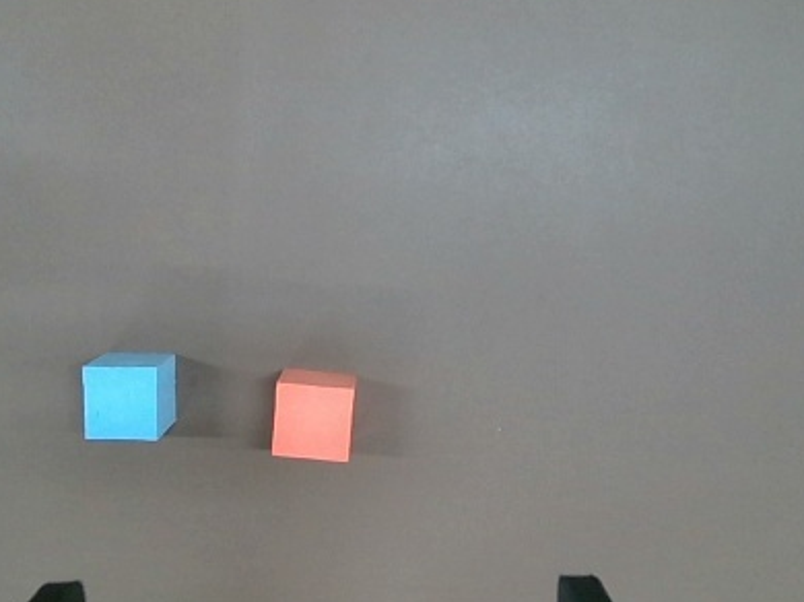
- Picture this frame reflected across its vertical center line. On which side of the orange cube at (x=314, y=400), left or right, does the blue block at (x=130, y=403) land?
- right
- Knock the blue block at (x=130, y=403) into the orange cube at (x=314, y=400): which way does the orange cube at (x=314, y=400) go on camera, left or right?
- right
